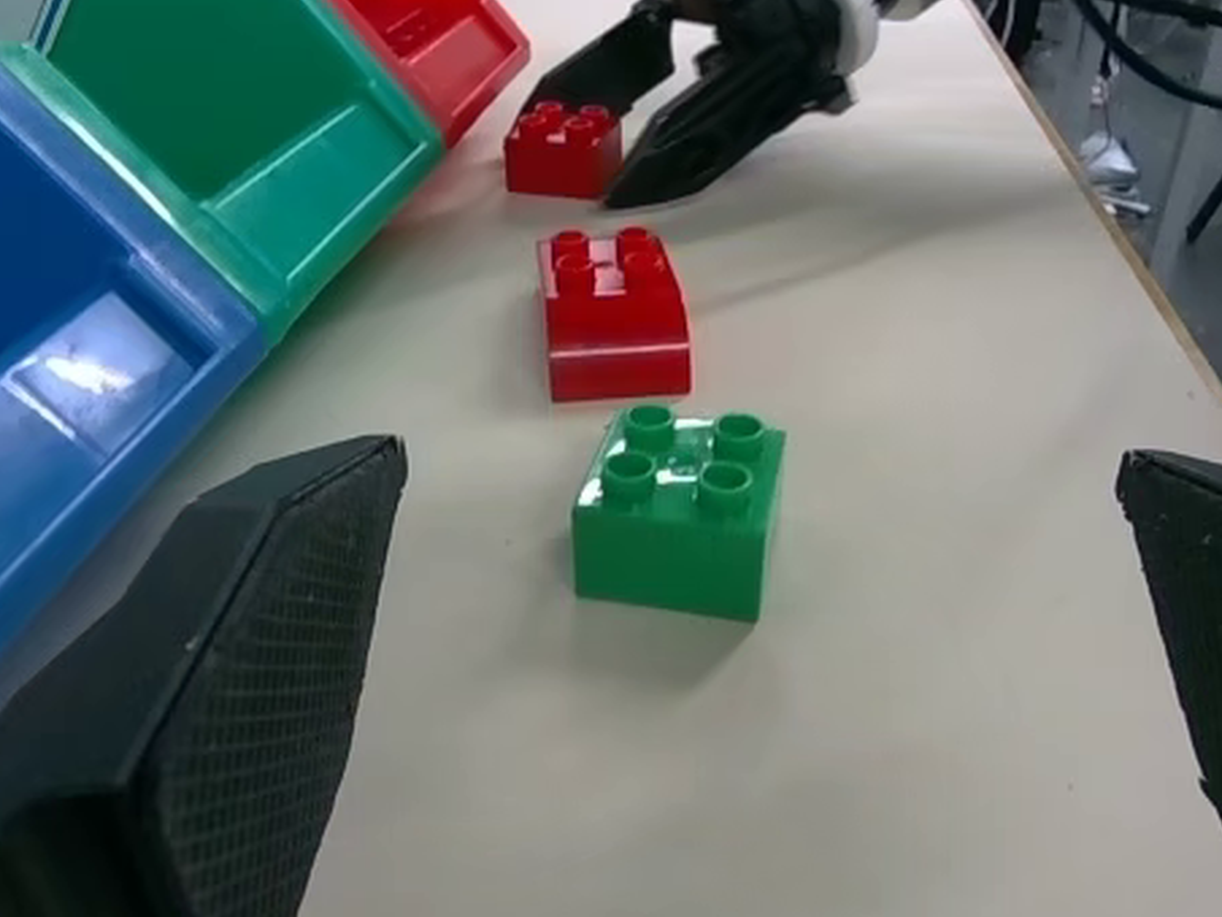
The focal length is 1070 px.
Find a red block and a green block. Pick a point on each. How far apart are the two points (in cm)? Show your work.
Red block: pixel (609, 288), depth: about 25.4 cm
Green block: pixel (679, 490), depth: about 18.1 cm
Gap in the image plane: about 4.6 cm
Depth gap = 25.4 - 18.1 = 7.3 cm
Straight-line distance = sqrt(gap in the image plane^2 + depth gap^2) = sqrt(4.6^2 + 7.3^2) = 8.6 cm
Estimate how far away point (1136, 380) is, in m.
0.26
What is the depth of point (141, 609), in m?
0.07
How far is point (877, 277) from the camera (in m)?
0.30
